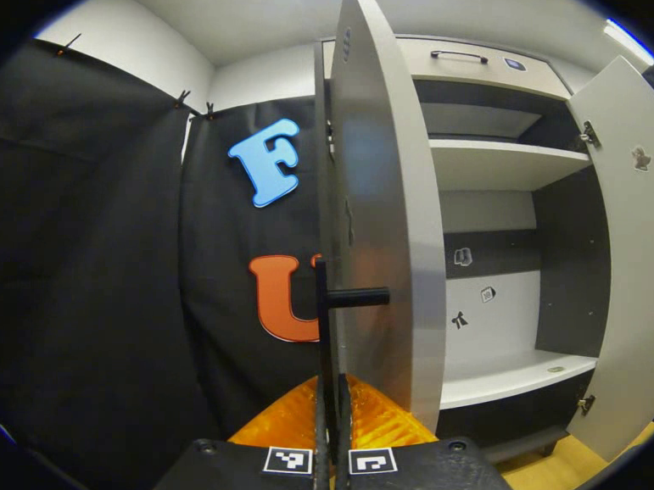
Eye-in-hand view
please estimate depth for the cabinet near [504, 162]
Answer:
36.4 cm
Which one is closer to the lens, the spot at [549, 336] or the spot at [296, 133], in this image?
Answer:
the spot at [549, 336]
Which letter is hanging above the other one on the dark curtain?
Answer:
The blue letter F is above the orange letter U.
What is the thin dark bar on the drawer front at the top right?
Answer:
It is the drawer's handle.
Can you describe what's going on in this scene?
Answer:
A gripper with orange fingers is right in front of an open cabinet with white doors and shelves that look almost empty apart from a few small stickers. To the left, black fabric hangs in front of a pale wall, with two large colourful letters on it.
